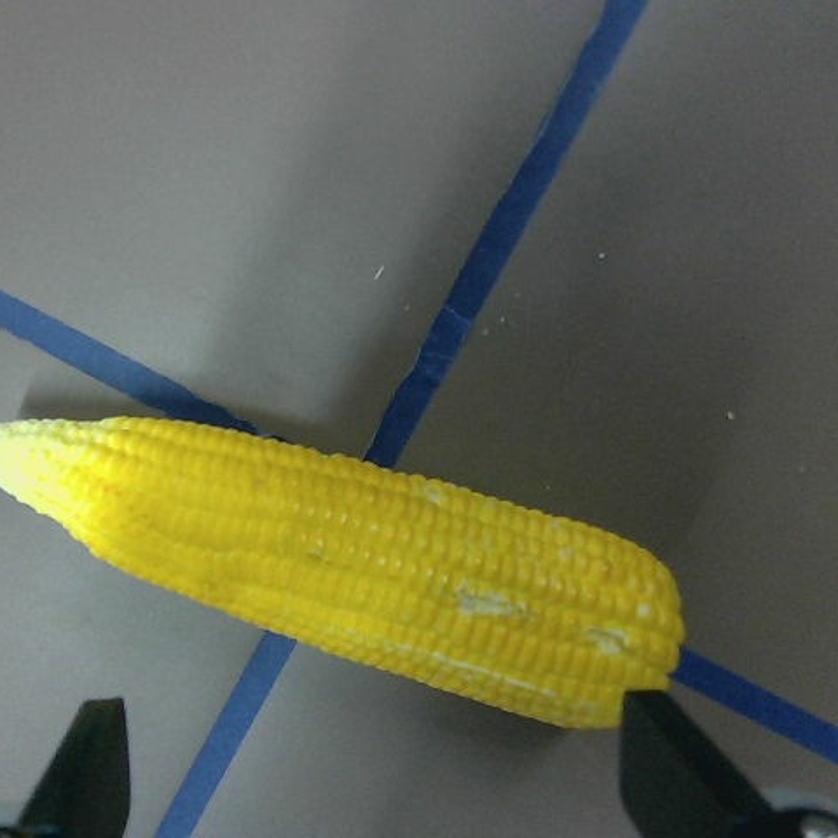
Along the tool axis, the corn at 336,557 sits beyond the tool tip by 1.3 in.
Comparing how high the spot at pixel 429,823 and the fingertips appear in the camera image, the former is lower.
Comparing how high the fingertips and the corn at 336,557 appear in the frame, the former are lower.
